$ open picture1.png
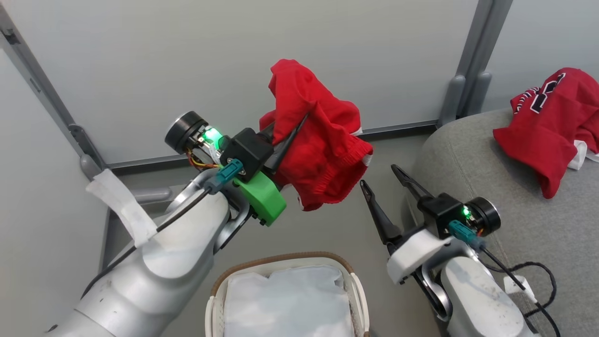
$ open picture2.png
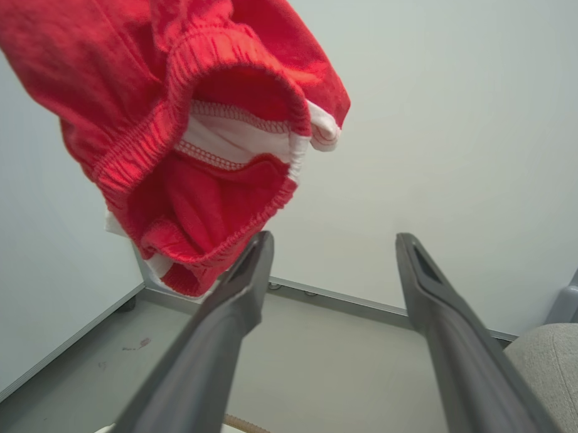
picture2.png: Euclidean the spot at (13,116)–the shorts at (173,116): 21.2 inches
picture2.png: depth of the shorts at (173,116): 4.4 inches
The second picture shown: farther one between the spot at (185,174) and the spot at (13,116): the spot at (13,116)
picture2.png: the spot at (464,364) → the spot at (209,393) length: 2.1 inches
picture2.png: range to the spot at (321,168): 25.2 inches
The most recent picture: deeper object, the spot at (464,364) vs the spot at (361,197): the spot at (361,197)
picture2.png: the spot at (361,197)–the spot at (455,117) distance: 9.1 inches
